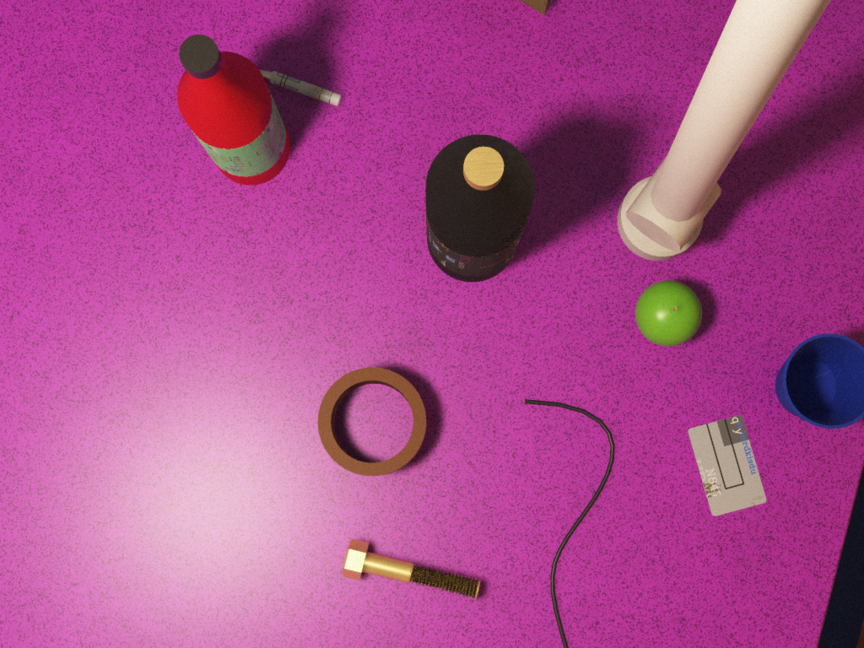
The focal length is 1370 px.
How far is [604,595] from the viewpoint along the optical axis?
4.229ft

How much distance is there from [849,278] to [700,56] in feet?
0.85

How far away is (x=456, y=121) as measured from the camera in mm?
1338

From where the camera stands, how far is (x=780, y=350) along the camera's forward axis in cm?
131.4

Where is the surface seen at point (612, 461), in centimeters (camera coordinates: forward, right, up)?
(129.9, 17.2, -13.0)

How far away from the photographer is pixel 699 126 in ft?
3.11

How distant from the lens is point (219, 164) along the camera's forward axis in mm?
1270

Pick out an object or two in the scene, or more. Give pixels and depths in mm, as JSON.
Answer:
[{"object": "marker", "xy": [302, 87], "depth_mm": 1330}]

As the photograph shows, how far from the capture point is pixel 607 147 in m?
1.33

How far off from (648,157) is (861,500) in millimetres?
1047

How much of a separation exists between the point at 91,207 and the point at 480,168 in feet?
1.58

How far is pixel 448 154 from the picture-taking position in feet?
3.54

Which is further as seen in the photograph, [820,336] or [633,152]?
[633,152]

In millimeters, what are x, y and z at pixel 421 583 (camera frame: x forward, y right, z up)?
(1276, -10, -242)

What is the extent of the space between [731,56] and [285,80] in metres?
0.62

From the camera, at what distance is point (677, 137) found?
102.8 centimetres
